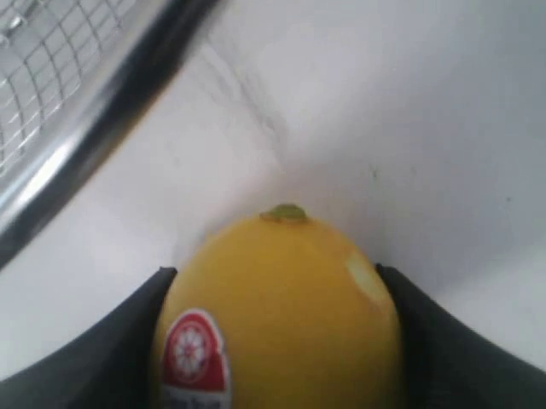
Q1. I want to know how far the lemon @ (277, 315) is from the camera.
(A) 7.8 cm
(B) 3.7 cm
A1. (A) 7.8 cm

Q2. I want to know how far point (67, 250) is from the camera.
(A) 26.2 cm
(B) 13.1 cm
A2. (B) 13.1 cm

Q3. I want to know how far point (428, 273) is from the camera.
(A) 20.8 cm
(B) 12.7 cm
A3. (B) 12.7 cm

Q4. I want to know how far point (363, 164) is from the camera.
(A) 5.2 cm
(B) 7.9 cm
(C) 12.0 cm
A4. (C) 12.0 cm

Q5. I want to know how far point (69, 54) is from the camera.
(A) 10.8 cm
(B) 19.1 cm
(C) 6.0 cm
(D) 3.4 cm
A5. (A) 10.8 cm

